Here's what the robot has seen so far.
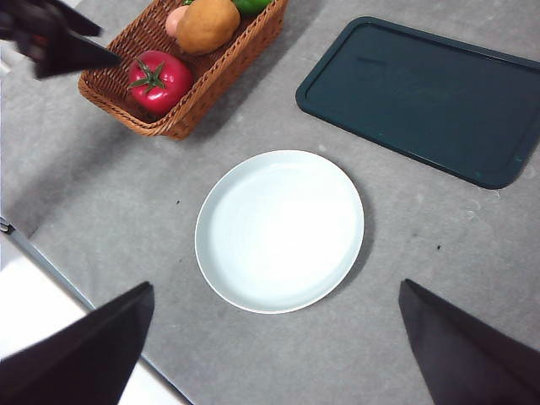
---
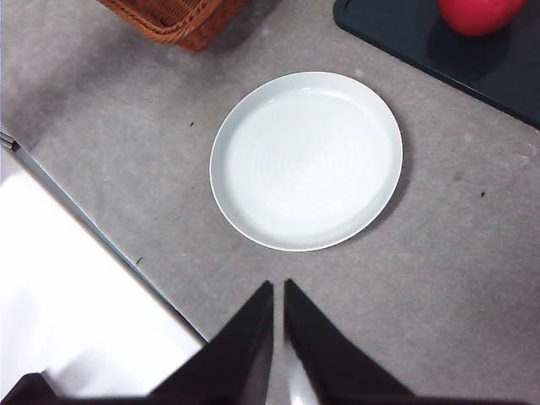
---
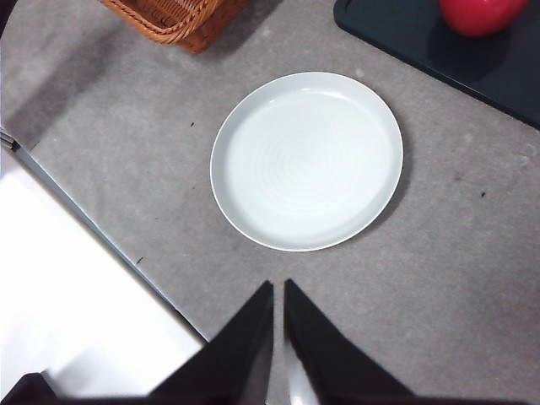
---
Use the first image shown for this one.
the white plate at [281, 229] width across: 18.5 cm.
